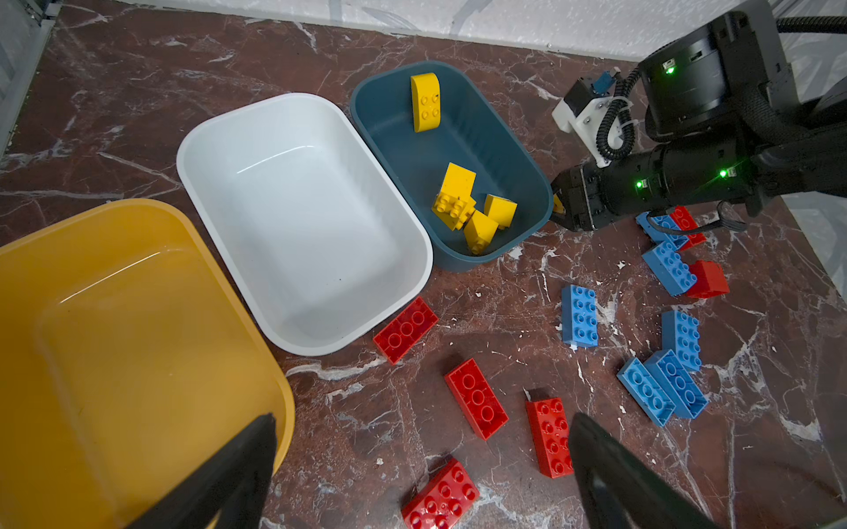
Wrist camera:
(1) If the goal is to get the mustard yellow container at 139,370 farther from the photo's vertical midline, should I tap its left or right side?
a. right
b. left
Solution: a
(2) Turning the image 90 degrees clockwise, in which half would the mustard yellow container at 139,370 land, bottom or top?
a. bottom
b. top
Solution: b
